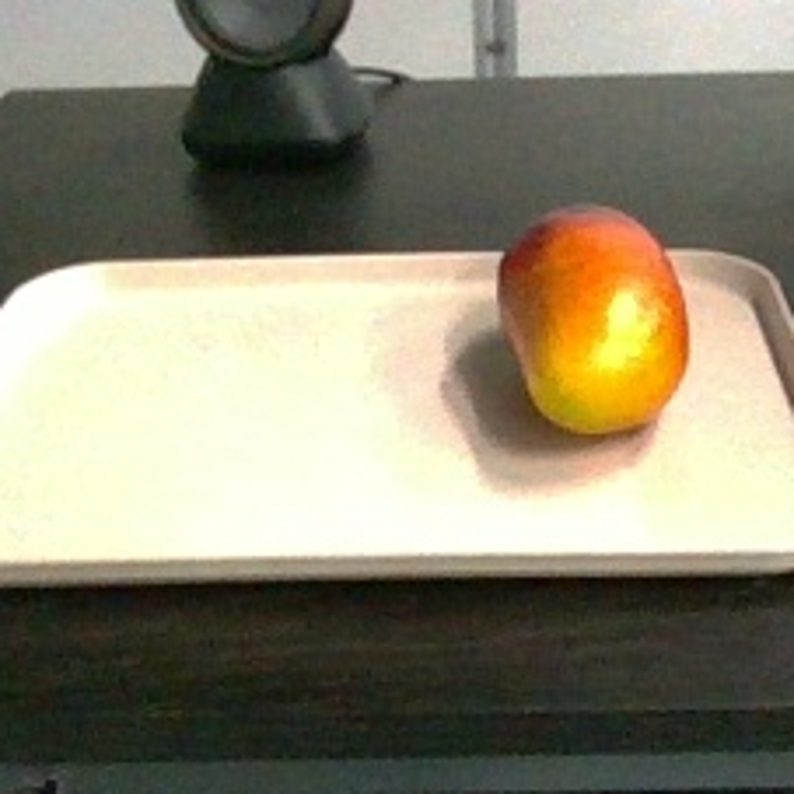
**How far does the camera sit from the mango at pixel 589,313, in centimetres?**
~44 centimetres

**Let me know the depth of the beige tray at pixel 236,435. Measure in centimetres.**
~47 centimetres

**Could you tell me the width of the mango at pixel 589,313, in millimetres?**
~59 millimetres

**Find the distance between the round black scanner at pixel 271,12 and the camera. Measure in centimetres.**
~70 centimetres

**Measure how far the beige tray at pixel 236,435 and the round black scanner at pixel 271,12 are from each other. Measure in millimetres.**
~318 millimetres

